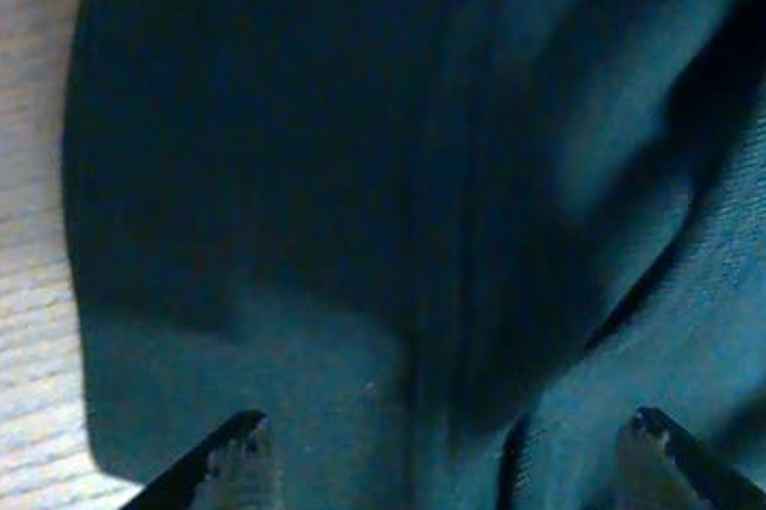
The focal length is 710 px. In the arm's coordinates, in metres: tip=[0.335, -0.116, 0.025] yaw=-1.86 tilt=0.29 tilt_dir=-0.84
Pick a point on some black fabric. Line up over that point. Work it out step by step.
Black fabric: pixel (606, 107)
Going straight down, the gripper lands at: (416, 342)
Offset right in the image ≈ 0.033 m
Offset up in the image ≈ 0.042 m
Image right, in the arm's axes = (cos(yaw), sin(yaw)) = (cos(-1.86), sin(-1.86)) = (-0.285, -0.958)
Image up, in the arm's axes = (-sin(yaw), cos(yaw)) = (0.958, -0.285)
Move = offset right * image right + offset up * image up = 0.033 * (-0.285, -0.958) + 0.042 * (0.958, -0.285) = (0.031, -0.044) m
Goal = tip + move = (0.335, -0.116) + (0.031, -0.044) = (0.366, -0.160) m
Length of the move = sqrt(0.031^2 + (-0.044)^2) = 0.054 m
Lined up already (within 0.02 m)? 0.054 >= 0.02, so no
